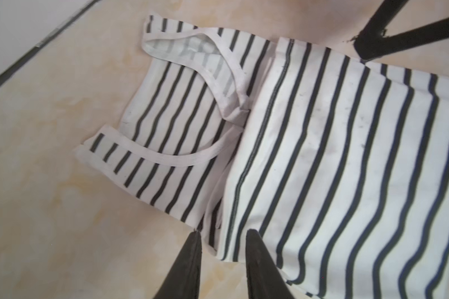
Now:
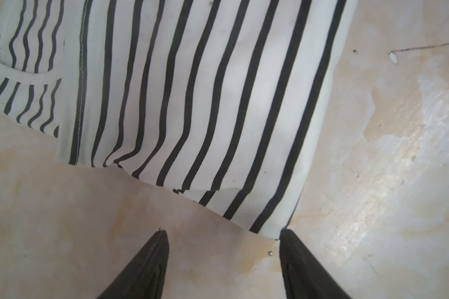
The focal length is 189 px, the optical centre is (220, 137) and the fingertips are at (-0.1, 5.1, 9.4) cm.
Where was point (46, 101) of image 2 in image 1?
[172, 182]
